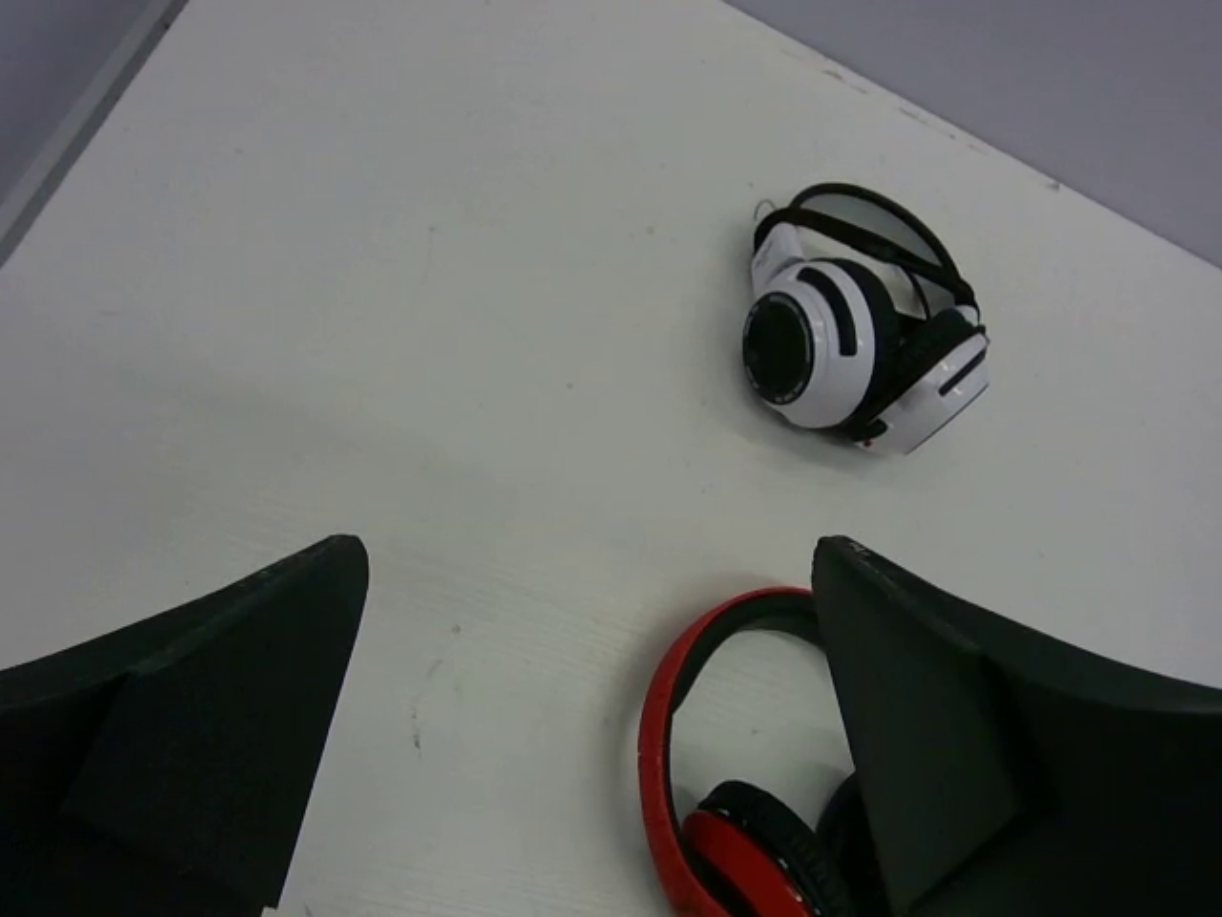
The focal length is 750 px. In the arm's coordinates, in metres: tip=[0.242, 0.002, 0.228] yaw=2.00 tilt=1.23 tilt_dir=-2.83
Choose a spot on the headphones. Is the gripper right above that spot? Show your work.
Headphones: pixel (837, 362)
Where the gripper would land: (448, 650)
Error right in the image ≈ 0.184 m
Error up in the image ≈ 0.147 m
Image right, in the arm's axes = (cos(yaw), sin(yaw)) = (cos(2.00), sin(2.00)) = (-0.416, 0.909)
Image up, in the arm's axes = (-sin(yaw), cos(yaw)) = (-0.909, -0.416)
Move = error right * image right + error up * image up = 0.184 * (-0.416, 0.909) + 0.147 * (-0.909, -0.416) = (-0.210, 0.106) m
Goal = tip + move = (0.242, 0.002) + (-0.210, 0.106) = (0.032, 0.108) m
Distance to move = sqrt((-0.210)^2 + 0.106^2) = 0.235 m
Lined up (within 0.02 m)? 0.235 >= 0.02, so no
